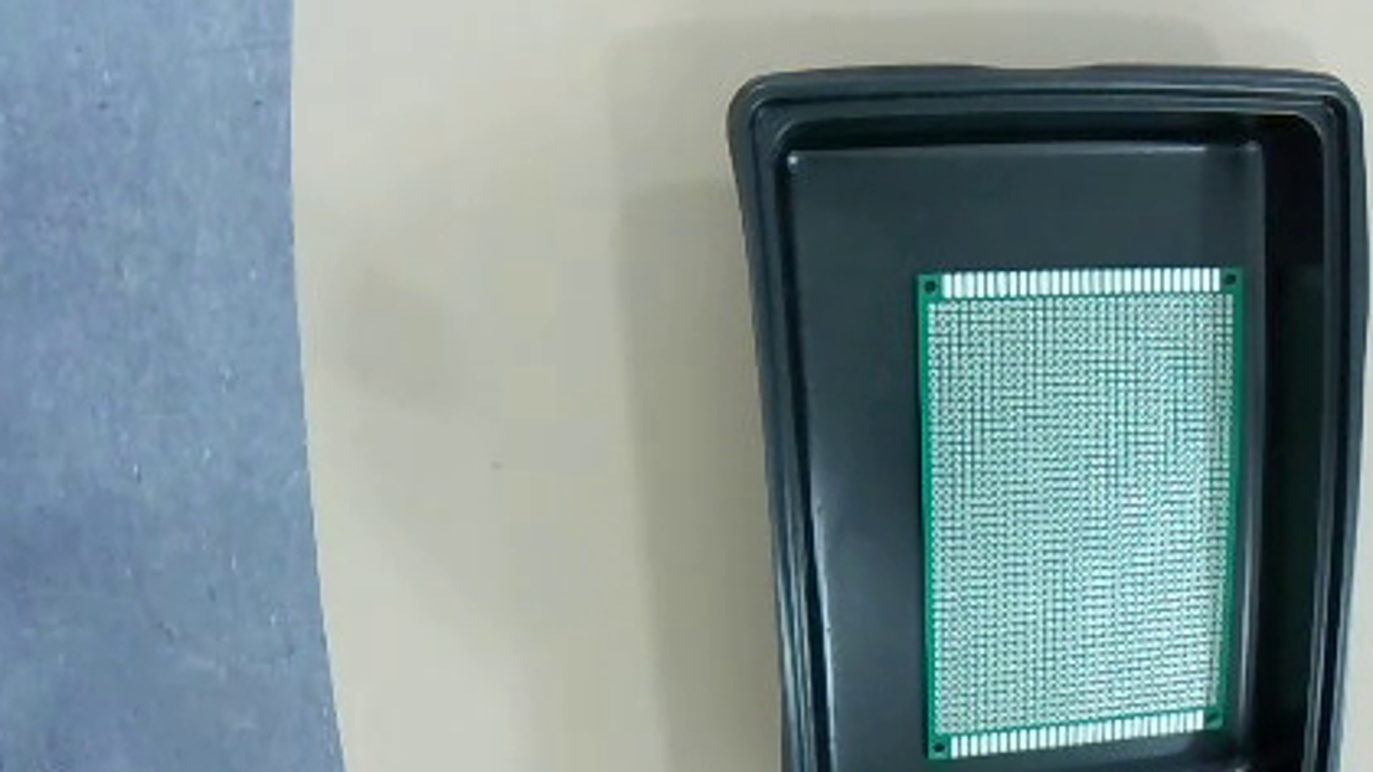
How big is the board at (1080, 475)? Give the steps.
Real size ~ 12.0 cm
Endpoints: (1080, 269), (1080, 744)
Size in pixels = 744 - 269 = 475 px
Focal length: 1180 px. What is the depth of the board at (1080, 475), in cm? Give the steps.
Distance from the camera = focal length * real size / size in pixels = 1180 * 12.0 / 475 = 29.8 cm
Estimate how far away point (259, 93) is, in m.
1.00
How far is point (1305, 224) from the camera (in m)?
0.25
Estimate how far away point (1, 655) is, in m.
1.12
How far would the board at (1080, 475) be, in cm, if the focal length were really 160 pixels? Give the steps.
Distance from the camera = focal length * real size / size in pixels = 160 * 12.0 / 475 = 4.0 cm
